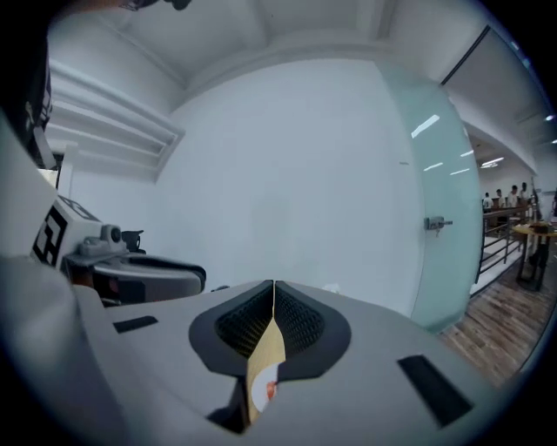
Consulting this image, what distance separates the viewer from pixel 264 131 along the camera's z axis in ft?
2.733

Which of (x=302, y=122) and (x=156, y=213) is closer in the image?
(x=302, y=122)

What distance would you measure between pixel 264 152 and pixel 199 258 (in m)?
0.988

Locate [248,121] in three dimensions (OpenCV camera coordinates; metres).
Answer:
(-0.223, -0.755, 0.858)

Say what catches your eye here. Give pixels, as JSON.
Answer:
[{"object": "plate", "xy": [262, 395]}]

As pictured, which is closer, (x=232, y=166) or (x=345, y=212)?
(x=345, y=212)

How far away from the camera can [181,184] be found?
3.395 ft

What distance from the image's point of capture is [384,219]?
0.673 metres

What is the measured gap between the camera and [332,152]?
73.5 cm

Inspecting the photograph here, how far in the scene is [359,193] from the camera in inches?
27.82

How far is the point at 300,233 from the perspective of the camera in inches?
31.35

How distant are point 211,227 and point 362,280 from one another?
112.6cm

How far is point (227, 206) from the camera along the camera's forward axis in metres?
0.916

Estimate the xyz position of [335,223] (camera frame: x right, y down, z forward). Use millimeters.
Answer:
(345, 21, 746)

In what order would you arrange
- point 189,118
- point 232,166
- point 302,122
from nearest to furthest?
point 302,122, point 232,166, point 189,118

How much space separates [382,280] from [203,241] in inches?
52.72

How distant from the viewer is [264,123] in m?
0.830

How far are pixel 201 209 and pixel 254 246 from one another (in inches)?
21.31
